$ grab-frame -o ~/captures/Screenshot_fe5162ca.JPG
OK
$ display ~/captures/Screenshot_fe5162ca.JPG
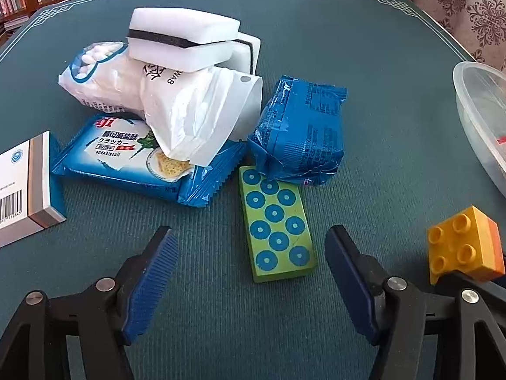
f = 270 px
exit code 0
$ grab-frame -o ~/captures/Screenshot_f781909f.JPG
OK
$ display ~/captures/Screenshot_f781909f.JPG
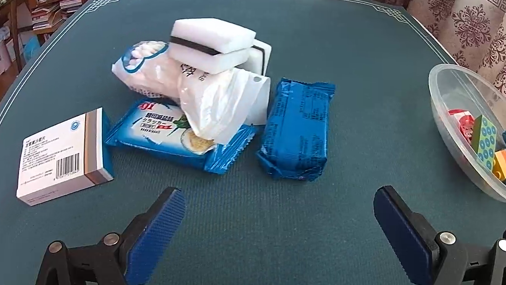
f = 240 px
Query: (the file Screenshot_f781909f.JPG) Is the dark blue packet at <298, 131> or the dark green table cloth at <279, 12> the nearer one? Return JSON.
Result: {"answer": "dark blue packet"}
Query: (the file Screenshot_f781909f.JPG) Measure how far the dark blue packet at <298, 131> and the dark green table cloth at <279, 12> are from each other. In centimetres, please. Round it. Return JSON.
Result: {"answer_cm": 26}
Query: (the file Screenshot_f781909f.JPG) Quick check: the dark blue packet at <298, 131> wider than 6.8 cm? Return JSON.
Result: {"answer": false}
